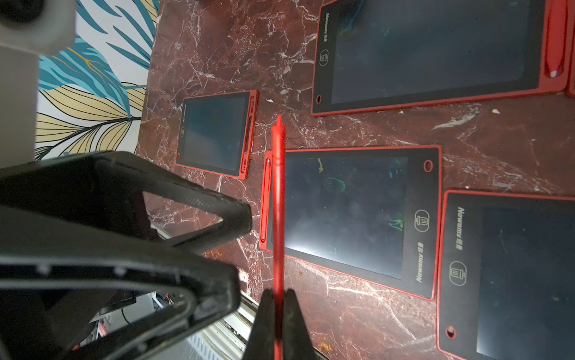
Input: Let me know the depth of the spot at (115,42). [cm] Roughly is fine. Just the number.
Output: 55
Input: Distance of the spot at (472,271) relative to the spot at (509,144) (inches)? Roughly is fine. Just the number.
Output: 4
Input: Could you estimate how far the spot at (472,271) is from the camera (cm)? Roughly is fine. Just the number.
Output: 20
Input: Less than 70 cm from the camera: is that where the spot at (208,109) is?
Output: Yes.
